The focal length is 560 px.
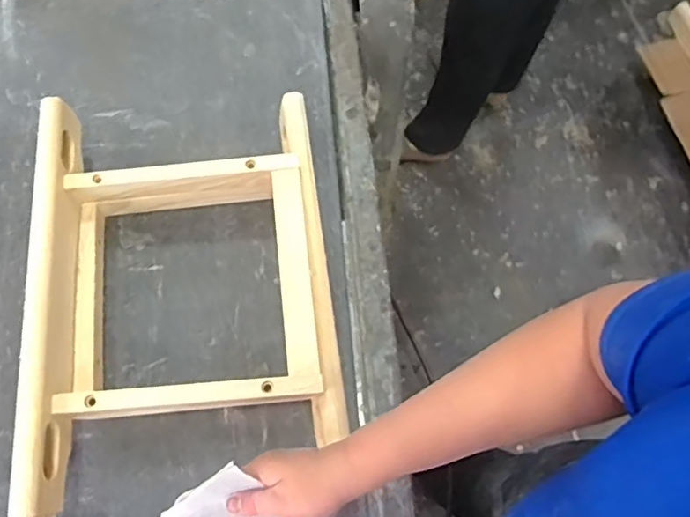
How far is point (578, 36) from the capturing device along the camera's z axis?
1.74 metres

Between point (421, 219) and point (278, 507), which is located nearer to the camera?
point (278, 507)

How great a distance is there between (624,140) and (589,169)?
5.07 inches

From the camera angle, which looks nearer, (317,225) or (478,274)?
(317,225)

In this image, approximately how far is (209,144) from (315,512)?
539 mm

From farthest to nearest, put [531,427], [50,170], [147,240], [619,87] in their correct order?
[619,87] → [147,240] → [50,170] → [531,427]

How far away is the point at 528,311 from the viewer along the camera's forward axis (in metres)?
1.49

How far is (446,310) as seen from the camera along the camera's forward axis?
1.51 m

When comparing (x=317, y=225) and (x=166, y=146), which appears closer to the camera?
(x=317, y=225)

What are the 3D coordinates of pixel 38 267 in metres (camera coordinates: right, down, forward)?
(-0.355, 0.011, 0.611)

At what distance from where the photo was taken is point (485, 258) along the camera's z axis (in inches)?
60.51

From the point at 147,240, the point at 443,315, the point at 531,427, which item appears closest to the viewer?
the point at 531,427

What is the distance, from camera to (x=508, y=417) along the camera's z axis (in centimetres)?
42.6

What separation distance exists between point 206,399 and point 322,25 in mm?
604

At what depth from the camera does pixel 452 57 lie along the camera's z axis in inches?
50.82

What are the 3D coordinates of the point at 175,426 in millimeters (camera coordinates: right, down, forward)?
(-205, 203, 660)

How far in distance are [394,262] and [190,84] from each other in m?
0.84

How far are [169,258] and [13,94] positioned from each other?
0.38 m

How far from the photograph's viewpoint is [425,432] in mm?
449

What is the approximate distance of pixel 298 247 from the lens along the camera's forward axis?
0.66 meters

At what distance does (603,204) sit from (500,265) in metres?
0.33

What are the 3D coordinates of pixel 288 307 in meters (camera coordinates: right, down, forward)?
(-0.065, 0.056, 0.633)

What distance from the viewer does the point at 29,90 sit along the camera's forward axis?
810 millimetres
